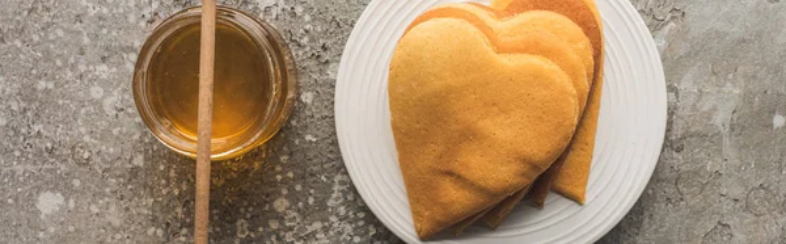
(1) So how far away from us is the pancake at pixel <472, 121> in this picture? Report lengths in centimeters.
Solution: Its depth is about 65.8 centimeters.
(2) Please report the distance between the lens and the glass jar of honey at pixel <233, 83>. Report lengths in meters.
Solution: Roughly 0.675 meters from the viewpoint.
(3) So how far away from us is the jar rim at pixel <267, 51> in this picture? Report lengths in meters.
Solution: About 0.680 meters.
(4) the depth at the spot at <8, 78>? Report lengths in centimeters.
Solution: Roughly 74.0 centimeters from the viewpoint.
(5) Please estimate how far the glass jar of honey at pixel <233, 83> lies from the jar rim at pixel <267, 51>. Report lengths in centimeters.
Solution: Roughly 2.4 centimeters in a straight line.
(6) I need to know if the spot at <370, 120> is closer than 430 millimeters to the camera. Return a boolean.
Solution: False
